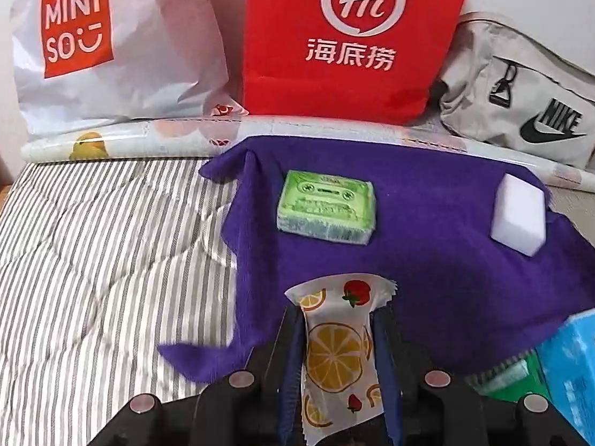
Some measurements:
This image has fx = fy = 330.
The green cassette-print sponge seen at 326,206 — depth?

The camera is 25.1 centimeters from the green cassette-print sponge seen at 326,206.

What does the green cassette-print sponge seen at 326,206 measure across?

Somewhere near 7.6 centimeters.

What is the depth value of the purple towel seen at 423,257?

Around 27.9 centimeters.

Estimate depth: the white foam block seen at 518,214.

Looks like 28.6 centimeters.

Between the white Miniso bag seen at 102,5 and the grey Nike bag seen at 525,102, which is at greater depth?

The grey Nike bag is deeper.

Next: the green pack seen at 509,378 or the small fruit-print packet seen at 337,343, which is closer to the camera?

The small fruit-print packet is the nearer one.

